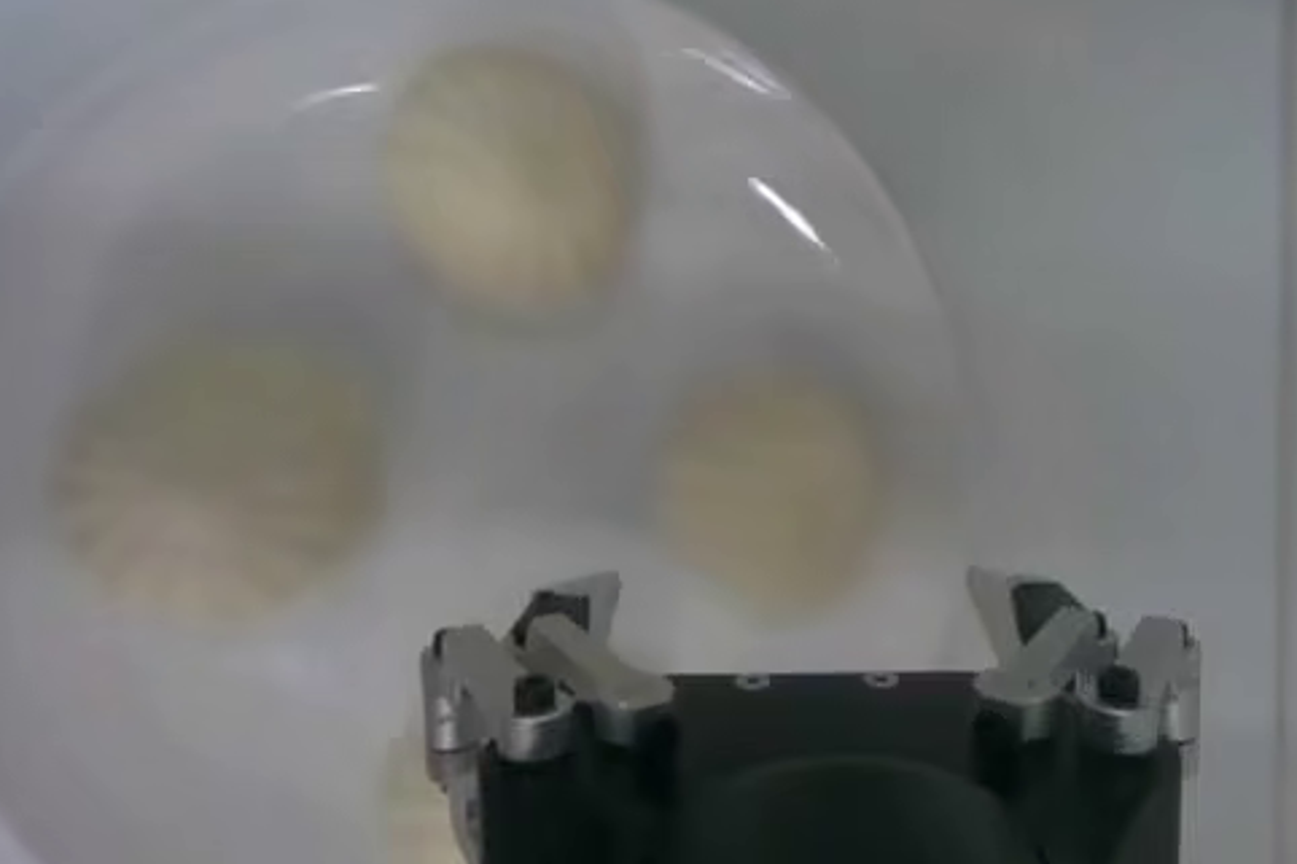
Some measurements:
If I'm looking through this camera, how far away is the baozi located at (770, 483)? Approximately 0.314 m.
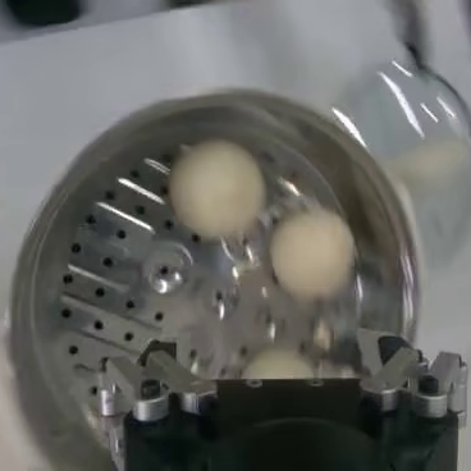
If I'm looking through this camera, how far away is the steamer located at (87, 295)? Approximately 0.312 m.
